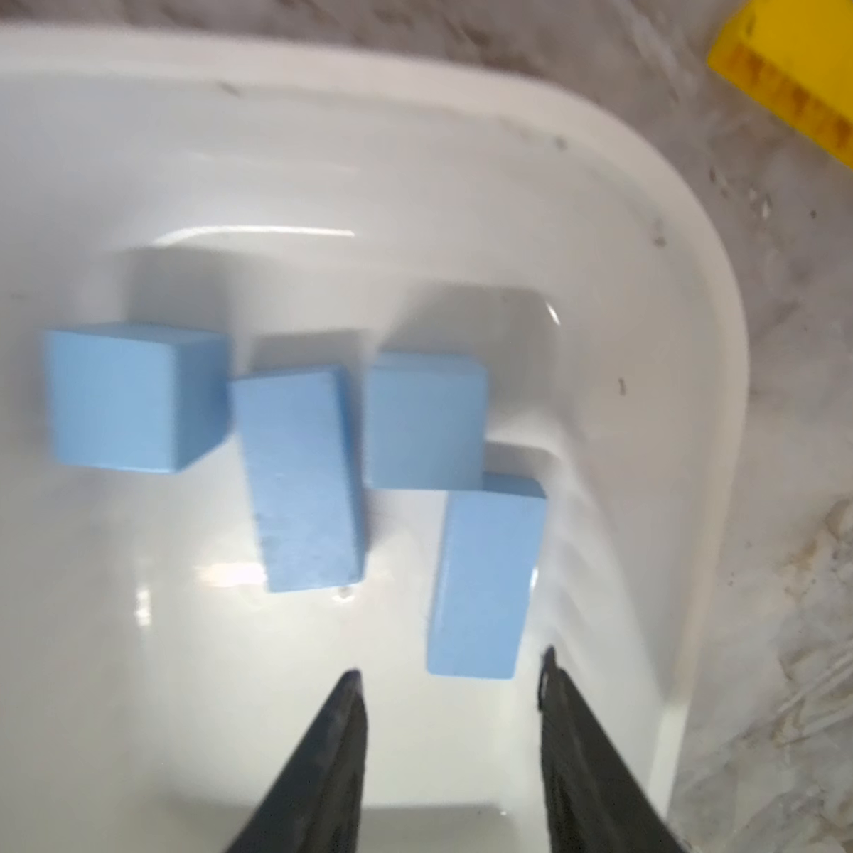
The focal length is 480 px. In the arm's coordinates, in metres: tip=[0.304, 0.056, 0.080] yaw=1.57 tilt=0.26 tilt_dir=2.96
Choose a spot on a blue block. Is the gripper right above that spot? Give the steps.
Blue block: pixel (135, 377)
Where the gripper would land: (450, 567)
Gap right in the image: about -0.072 m
Gap up in the image: about 0.057 m
Image right, in the arm's axes = (cos(yaw), sin(yaw)) = (cos(1.57), sin(1.57)) = (0.001, 1.000)
Image up, in the arm's axes = (-sin(yaw), cos(yaw)) = (-1.000, 0.001)
Move = gap right * image right + gap up * image up = -0.072 * (0.001, 1.000) + 0.057 * (-1.000, 0.001) = (-0.057, -0.072) m
Target = tip + move = (0.304, 0.056) + (-0.057, -0.072) = (0.247, -0.016) m
Length of the move = sqrt((-0.057)^2 + (-0.072)^2) = 0.092 m
Lined up (within 0.02 m)? 0.092 >= 0.02, so no
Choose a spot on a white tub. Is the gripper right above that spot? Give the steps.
White tub: pixel (7, 164)
Where the gripper would land: (450, 567)
Gap right in the image: about -0.080 m
Gap up in the image: about 0.094 m
Image right, in the arm's axes = (cos(yaw), sin(yaw)) = (cos(1.57), sin(1.57)) = (0.001, 1.000)
Image up, in the arm's axes = (-sin(yaw), cos(yaw)) = (-1.000, 0.001)
Move = gap right * image right + gap up * image up = -0.080 * (0.001, 1.000) + 0.094 * (-1.000, 0.001) = (-0.094, -0.080) m
Target = tip + move = (0.304, 0.056) + (-0.094, -0.080) = (0.210, -0.024) m
Length of the move = sqrt((-0.094)^2 + (-0.080)^2) = 0.123 m
Lined up (within 0.02 m)? 0.123 >= 0.02, so no
